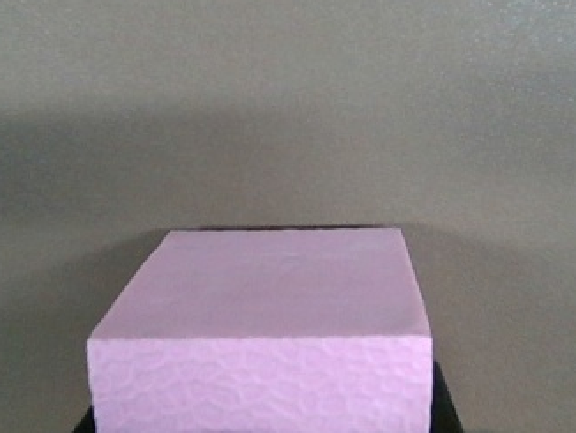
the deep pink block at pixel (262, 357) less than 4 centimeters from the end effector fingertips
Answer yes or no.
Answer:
No.
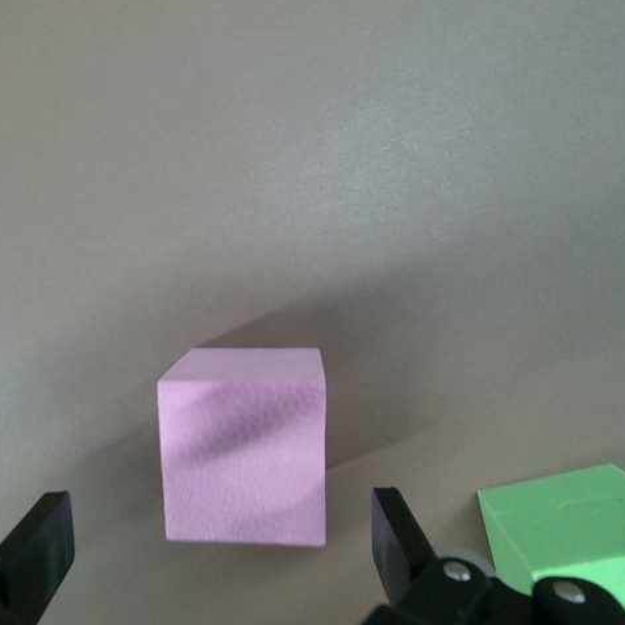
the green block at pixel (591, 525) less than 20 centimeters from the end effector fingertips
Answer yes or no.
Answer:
Yes.
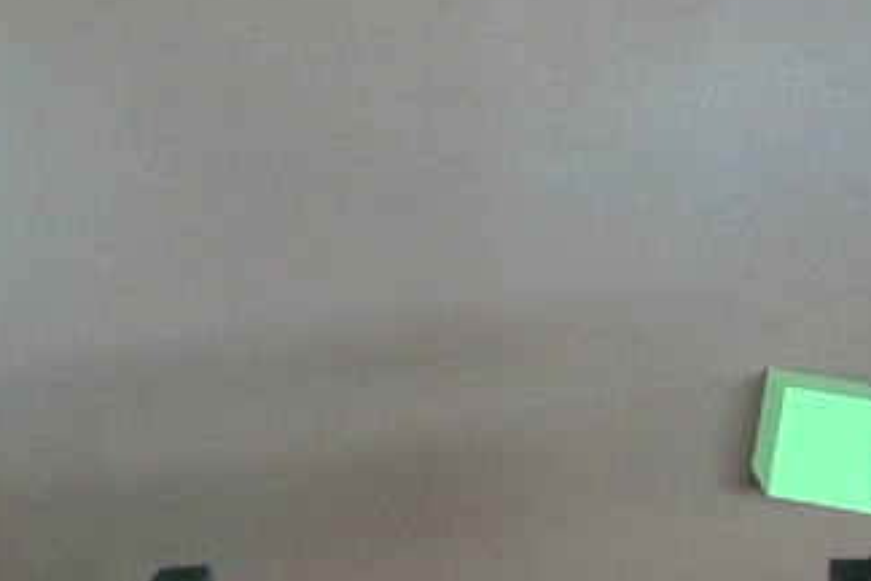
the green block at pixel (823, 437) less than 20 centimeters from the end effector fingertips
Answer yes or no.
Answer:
No.
